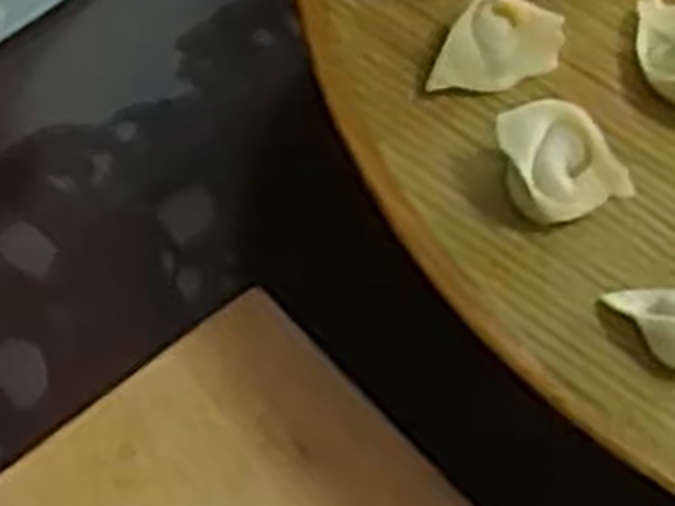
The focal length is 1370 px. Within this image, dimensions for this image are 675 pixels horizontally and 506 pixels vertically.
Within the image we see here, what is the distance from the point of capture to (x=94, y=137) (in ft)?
1.912

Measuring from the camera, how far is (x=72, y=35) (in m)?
0.612

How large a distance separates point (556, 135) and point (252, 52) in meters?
0.221

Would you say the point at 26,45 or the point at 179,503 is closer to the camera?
the point at 179,503

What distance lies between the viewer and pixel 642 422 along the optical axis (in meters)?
0.418

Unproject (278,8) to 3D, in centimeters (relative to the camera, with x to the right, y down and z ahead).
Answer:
(-2.7, -11.3, 63.2)

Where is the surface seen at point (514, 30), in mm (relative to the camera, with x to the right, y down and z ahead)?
(59, -75, 466)

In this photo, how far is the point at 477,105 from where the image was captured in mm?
461

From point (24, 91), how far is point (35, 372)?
0.135 meters

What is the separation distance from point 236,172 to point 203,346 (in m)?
0.095

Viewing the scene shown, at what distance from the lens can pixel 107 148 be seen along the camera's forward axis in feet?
1.914

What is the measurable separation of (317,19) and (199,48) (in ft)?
0.466

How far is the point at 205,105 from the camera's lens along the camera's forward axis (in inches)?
23.77

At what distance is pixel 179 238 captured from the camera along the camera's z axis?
56.5 centimetres

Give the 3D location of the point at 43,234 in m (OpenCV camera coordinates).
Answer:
(-0.122, -0.007, 0.562)

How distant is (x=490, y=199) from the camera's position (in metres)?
0.447

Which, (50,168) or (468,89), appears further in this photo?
(50,168)

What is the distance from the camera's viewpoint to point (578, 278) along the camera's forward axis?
43.7 centimetres

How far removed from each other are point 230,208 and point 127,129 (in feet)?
0.198

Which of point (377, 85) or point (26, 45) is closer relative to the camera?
point (377, 85)

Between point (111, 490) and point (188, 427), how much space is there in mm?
36
